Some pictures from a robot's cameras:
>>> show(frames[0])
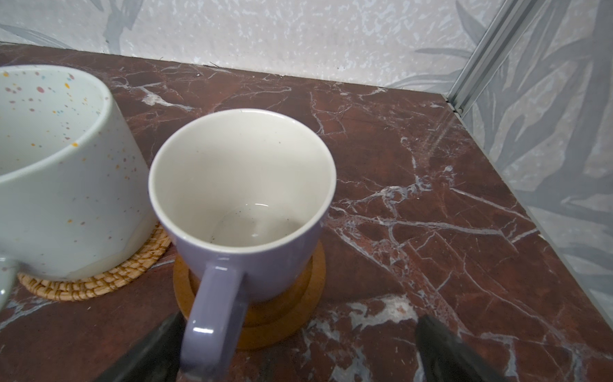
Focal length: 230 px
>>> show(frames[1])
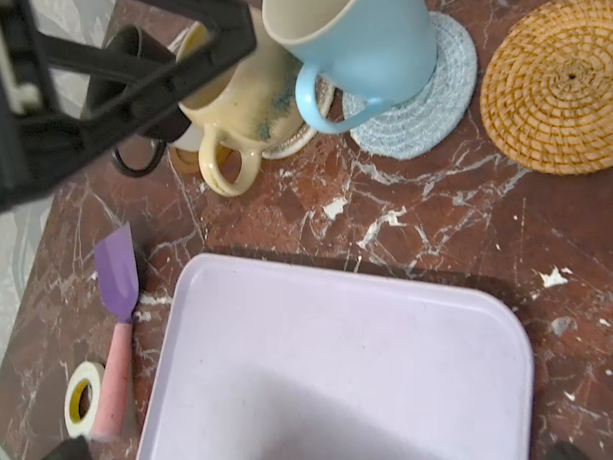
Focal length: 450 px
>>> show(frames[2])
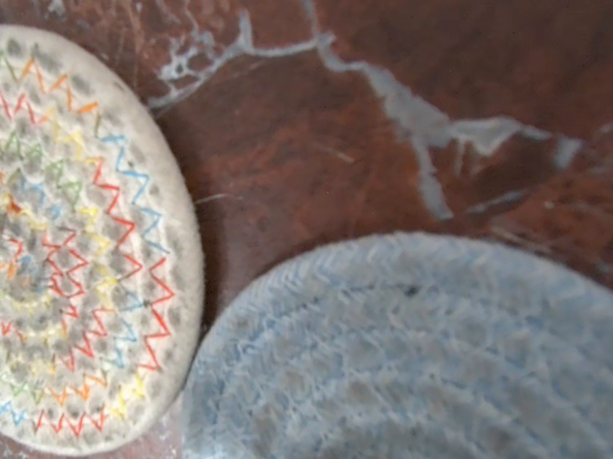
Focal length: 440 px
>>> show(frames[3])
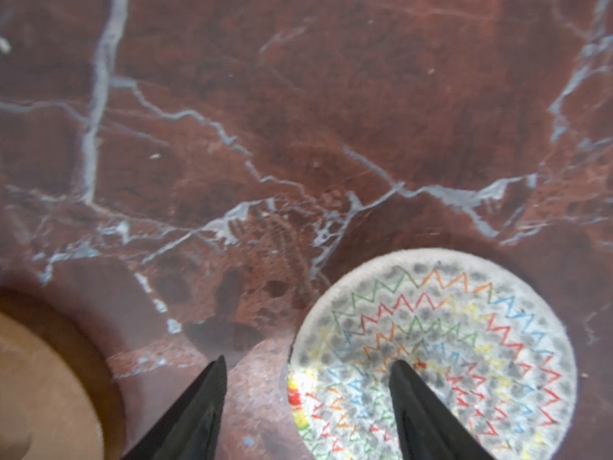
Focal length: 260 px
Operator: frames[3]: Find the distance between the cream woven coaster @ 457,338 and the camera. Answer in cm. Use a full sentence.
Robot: The distance between the lens and the cream woven coaster @ 457,338 is 9.2 cm.
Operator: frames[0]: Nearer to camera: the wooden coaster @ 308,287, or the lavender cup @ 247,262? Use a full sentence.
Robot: Measured from the camera, the closer of the wooden coaster @ 308,287 and the lavender cup @ 247,262 is the lavender cup.
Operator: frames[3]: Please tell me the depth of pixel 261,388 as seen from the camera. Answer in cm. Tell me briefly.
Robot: The distance from the camera to pixel 261,388 is 10.7 cm.
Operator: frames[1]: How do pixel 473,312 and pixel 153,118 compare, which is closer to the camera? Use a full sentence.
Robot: Comparing pixel 473,312 and pixel 153,118, the smaller distance from the camera belongs to pixel 153,118.
